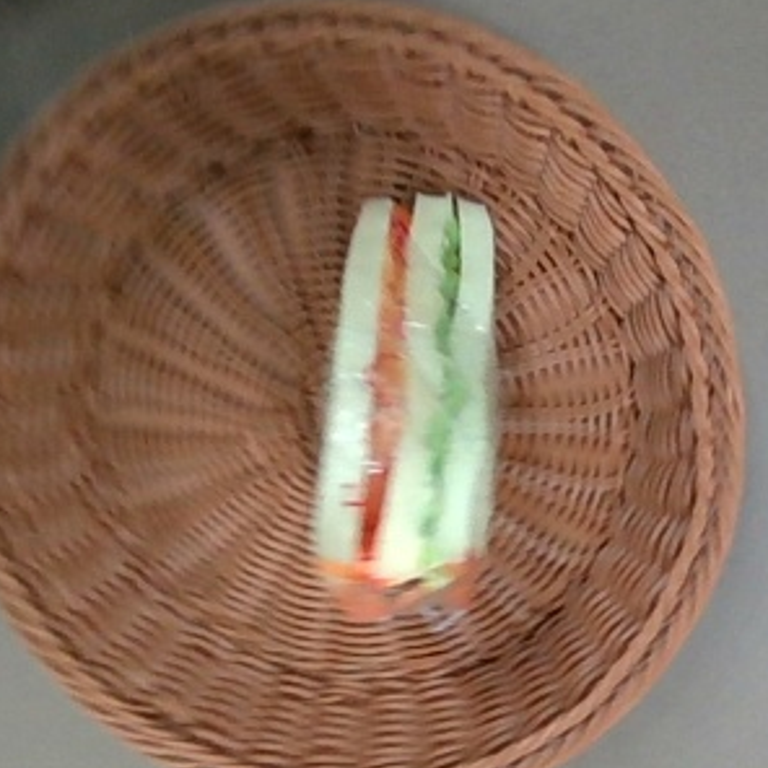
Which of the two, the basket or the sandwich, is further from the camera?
The basket.
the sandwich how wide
52 mm.
